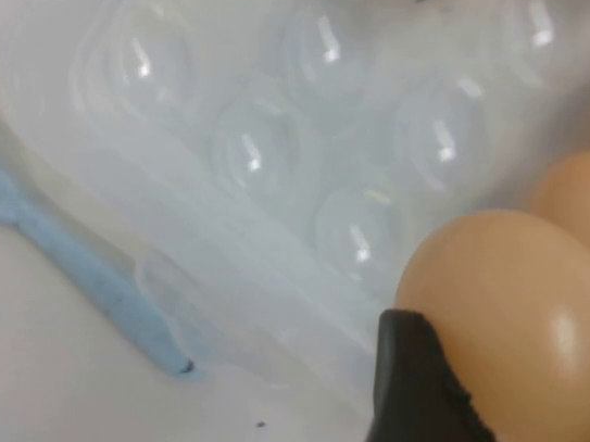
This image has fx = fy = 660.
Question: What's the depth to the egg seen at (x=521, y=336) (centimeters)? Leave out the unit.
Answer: 11.1

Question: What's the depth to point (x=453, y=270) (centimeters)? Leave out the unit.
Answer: 12.1

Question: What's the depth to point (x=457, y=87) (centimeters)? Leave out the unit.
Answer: 25.2

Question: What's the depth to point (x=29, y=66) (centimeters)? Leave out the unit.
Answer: 28.9

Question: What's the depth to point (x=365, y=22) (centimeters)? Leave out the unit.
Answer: 25.4

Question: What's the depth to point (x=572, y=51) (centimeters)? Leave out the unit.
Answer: 24.3

